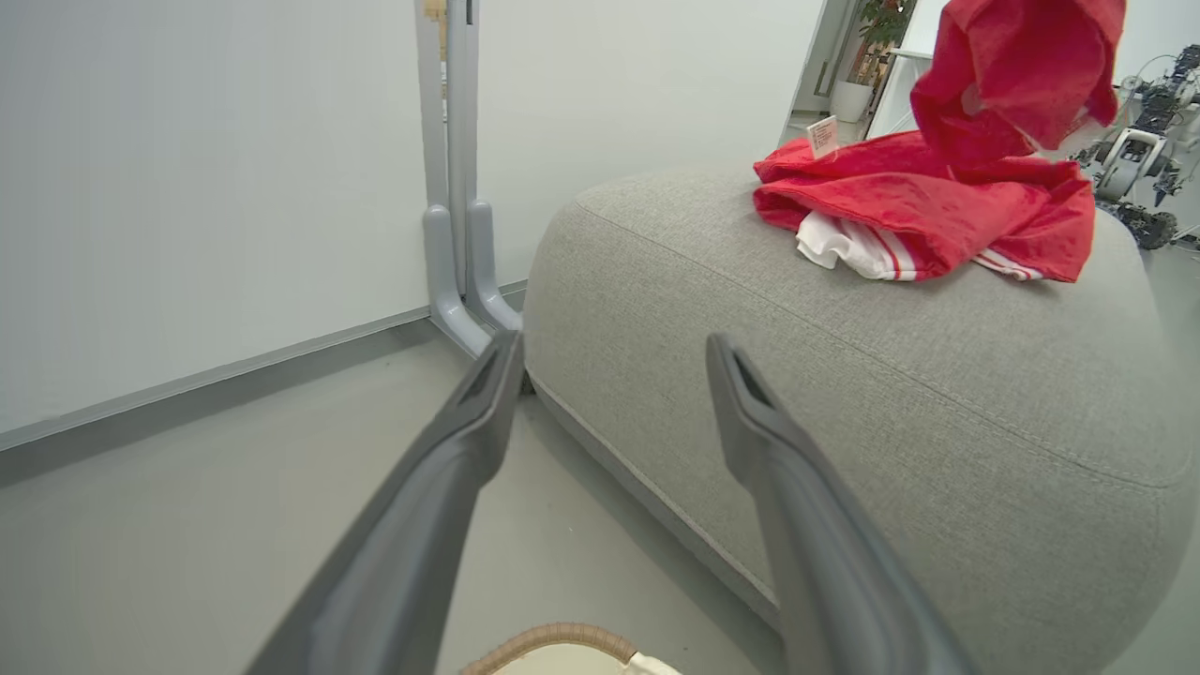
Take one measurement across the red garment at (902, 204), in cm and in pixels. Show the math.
True size ≈ 27.5 cm
Edge pixels: (755, 203), (1094, 207)
Size in pixels = √((1094 - 755)² + (207 - 203)²) = 339 px
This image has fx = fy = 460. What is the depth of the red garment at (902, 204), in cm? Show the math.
Depth = focal length · true size / size in pixels = 460 · 27.5 / 339 = 37.3 cm
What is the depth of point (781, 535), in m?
0.068
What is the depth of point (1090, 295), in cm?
35.3
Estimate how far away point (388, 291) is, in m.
0.656
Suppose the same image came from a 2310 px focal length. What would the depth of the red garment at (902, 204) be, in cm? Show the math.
Depth = focal length · true size / size in pixels = 2310 · 27.5 / 339 = 187.4 cm
